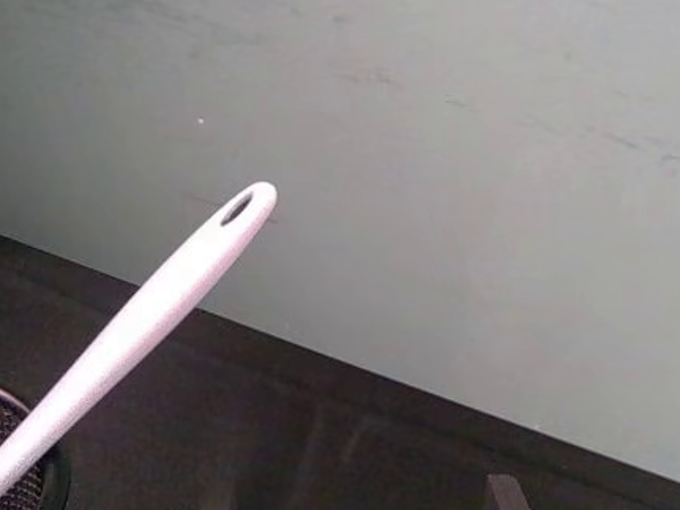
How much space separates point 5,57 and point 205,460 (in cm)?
63.3

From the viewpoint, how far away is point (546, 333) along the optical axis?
68.7 cm

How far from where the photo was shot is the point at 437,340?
72.8 cm

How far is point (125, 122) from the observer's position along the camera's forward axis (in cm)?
72.1

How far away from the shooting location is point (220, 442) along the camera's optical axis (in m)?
0.320

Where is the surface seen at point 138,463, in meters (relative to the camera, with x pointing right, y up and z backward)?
(-0.100, -0.103, -0.301)

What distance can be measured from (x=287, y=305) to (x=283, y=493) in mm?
469

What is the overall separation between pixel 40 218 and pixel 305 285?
0.375m

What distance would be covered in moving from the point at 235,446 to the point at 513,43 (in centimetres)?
44.8

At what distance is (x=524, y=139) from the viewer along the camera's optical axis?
0.612 metres

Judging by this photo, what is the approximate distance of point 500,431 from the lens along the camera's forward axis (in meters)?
0.364

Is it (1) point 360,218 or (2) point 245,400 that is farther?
(1) point 360,218

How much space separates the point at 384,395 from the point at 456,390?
40.5 centimetres

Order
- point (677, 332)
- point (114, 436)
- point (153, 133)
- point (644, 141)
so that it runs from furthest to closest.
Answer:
point (153, 133)
point (677, 332)
point (644, 141)
point (114, 436)

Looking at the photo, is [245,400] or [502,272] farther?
[502,272]

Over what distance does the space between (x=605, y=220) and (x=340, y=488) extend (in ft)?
1.426

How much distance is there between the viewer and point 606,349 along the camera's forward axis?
2.216 ft

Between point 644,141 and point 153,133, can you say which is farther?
point 153,133

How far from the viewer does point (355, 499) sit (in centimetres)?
30.6

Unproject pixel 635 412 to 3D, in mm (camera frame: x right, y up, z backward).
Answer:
(329, -177, -698)

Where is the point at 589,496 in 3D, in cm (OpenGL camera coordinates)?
(13.6, -13.2, -33.8)

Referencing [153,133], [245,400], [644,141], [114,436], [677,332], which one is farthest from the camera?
[153,133]

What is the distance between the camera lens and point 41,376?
36.1 cm
